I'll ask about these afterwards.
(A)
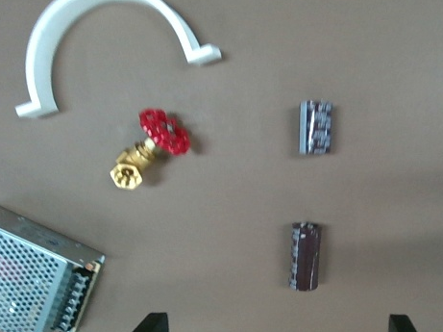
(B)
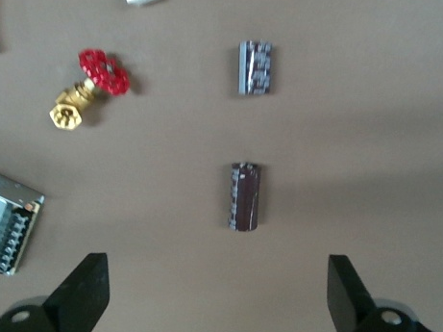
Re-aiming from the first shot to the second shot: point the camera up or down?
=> Down
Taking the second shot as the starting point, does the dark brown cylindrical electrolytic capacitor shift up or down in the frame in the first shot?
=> Down
